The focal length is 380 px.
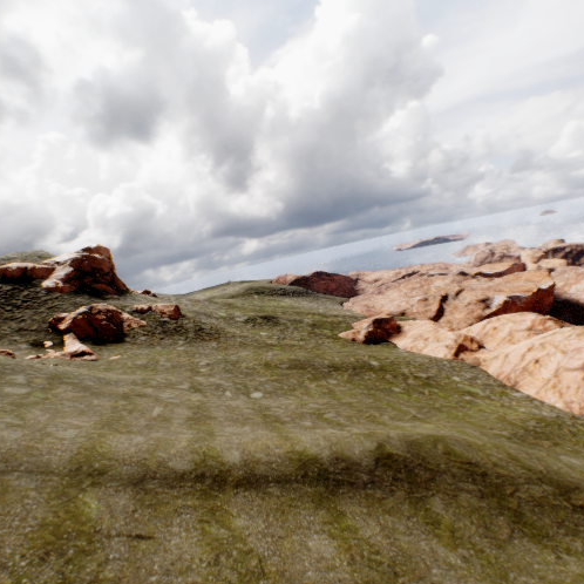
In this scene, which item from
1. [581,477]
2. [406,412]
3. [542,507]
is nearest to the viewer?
[542,507]

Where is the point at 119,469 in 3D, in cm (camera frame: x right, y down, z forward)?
(-474, 489, 963)

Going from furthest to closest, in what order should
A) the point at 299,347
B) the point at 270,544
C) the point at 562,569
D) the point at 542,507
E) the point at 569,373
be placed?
the point at 299,347, the point at 569,373, the point at 542,507, the point at 562,569, the point at 270,544

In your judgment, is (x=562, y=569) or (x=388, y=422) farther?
(x=388, y=422)

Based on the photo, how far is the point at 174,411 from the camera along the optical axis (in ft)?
52.8

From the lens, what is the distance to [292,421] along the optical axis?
17520mm

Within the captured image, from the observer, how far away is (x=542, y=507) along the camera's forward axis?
42.0ft

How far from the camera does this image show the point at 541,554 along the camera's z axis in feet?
34.6

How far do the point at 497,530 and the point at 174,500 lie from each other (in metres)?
9.66

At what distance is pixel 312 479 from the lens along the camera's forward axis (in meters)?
11.2

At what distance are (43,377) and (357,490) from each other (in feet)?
49.4

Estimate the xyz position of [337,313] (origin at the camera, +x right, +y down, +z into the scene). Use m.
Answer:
(7.96, 4.35, 68.43)

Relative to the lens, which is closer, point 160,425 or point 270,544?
point 270,544

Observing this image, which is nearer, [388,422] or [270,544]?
[270,544]

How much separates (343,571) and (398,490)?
430 centimetres

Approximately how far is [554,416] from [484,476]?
669 inches

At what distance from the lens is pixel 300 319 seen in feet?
190

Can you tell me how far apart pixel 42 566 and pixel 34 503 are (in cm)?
176

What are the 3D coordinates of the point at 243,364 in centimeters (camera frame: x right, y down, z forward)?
(-426, 637, 3168)

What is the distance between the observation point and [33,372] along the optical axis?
17230 millimetres

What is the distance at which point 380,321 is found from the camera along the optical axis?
54595 mm

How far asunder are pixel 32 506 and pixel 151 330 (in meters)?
30.7

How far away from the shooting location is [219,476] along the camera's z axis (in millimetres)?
10429
